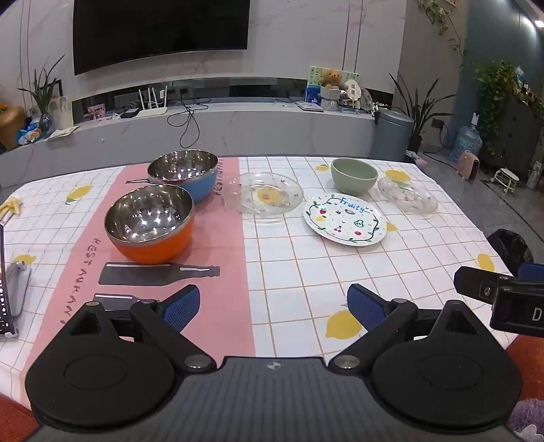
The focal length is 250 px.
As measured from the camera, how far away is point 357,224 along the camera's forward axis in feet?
1.349

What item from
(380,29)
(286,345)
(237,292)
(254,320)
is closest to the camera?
(286,345)

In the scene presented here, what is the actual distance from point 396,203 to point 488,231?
1234 mm

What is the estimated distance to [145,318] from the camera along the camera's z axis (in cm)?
7.5

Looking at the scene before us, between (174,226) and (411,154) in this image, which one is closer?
(174,226)

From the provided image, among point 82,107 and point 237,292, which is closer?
point 237,292

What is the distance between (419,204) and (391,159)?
1.188 meters

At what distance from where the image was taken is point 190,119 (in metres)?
1.347

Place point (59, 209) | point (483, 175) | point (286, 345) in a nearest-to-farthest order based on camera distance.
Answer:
point (286, 345), point (59, 209), point (483, 175)

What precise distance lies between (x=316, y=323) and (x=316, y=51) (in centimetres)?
174.9

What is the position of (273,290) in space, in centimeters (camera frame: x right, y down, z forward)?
(0.1, 7.8, 30.6)

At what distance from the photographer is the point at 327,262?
348 mm

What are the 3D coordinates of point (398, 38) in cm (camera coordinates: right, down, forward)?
(95.9, -143.6, 134.7)

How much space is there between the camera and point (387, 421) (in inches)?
1.34

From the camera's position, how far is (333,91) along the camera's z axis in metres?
1.485

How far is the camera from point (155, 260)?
0.295 m

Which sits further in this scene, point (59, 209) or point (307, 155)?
point (307, 155)

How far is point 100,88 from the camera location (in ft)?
4.207

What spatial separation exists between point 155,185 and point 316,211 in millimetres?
266

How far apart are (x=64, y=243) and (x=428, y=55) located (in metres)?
2.427

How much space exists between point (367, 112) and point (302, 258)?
1.648 meters

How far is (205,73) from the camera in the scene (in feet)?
4.626

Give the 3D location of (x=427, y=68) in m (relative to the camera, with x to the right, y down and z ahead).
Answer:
(1.276, -1.309, 1.489)
